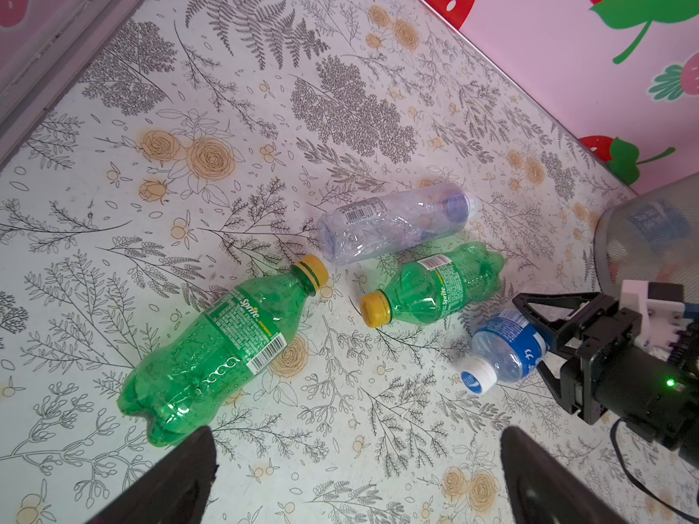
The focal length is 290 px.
The bin lies at roughly 385 millimetres from the camera.
The larger green bottle at (220, 349) is approximately 57 millimetres in width.
The estimated depth of the blue-labelled bottle at (505, 346) from the camera is 293 millimetres.
